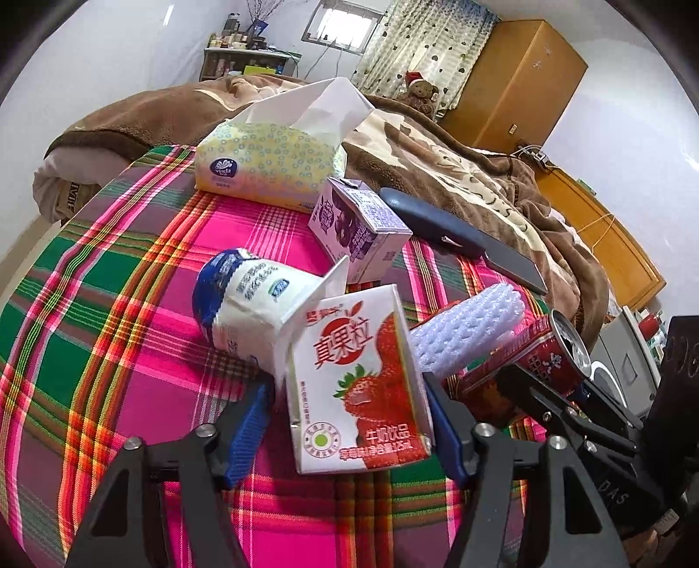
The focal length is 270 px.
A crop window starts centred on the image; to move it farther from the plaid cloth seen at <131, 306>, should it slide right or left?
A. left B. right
B
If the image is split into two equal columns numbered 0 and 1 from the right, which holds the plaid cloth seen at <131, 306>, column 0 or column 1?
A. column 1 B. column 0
A
